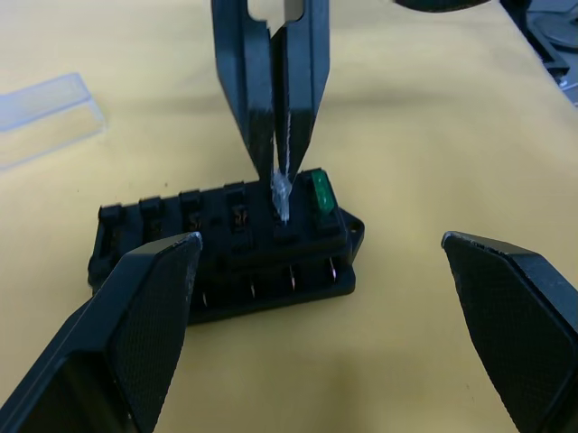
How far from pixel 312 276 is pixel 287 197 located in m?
0.030

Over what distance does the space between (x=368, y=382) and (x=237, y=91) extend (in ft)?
0.330

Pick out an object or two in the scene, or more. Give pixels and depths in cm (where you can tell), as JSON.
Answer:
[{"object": "clear cover", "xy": [45, 113]}, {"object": "pale grey fuse", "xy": [281, 194], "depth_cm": 12.2}]

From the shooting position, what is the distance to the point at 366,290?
136 mm

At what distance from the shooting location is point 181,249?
85 millimetres

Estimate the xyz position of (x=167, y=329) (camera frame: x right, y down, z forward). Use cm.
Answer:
(-2.7, 2.5, 7.7)

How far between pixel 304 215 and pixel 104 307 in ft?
0.250

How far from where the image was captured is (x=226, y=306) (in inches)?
4.93

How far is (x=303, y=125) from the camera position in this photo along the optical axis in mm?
112

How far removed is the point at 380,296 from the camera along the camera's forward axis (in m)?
0.134

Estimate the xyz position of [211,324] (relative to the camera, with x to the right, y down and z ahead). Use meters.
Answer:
(-0.029, 0.041, 0.132)

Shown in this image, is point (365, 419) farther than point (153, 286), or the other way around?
point (365, 419)

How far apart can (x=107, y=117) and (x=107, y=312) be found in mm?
192

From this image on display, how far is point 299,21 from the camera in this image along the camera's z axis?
0.334 feet

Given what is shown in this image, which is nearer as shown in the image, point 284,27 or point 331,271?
point 284,27

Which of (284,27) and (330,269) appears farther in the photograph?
(330,269)

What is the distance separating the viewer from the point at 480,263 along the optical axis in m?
0.082

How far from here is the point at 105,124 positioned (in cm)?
21.2
